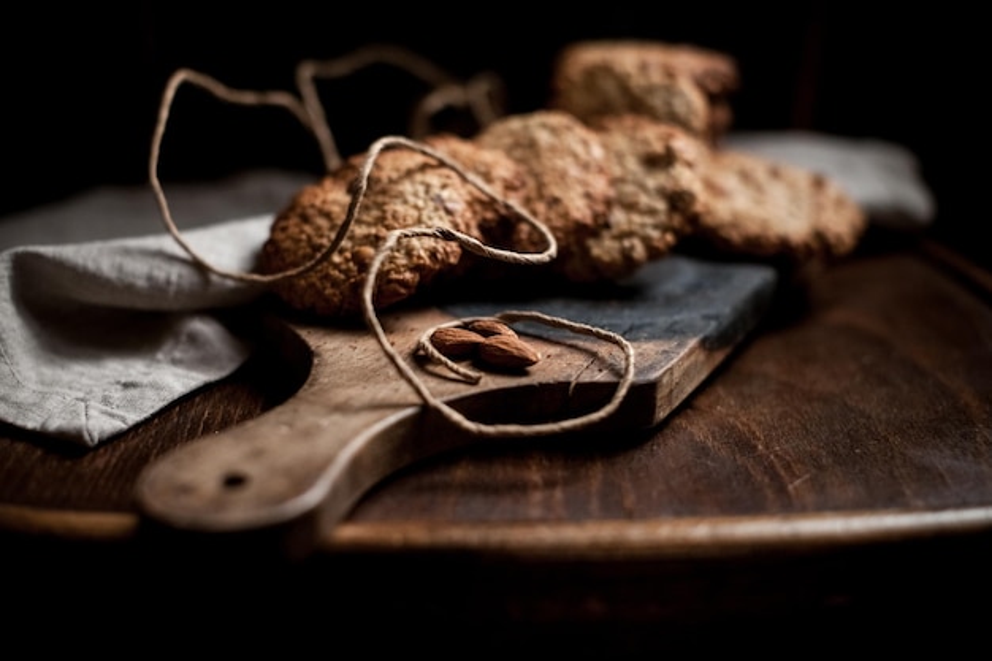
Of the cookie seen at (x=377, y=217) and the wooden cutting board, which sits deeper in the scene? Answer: The cookie.
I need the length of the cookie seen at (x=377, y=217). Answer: ~90 millimeters.
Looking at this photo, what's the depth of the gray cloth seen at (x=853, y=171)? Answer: ~616 millimeters.
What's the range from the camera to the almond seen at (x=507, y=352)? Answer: ~390 millimeters.
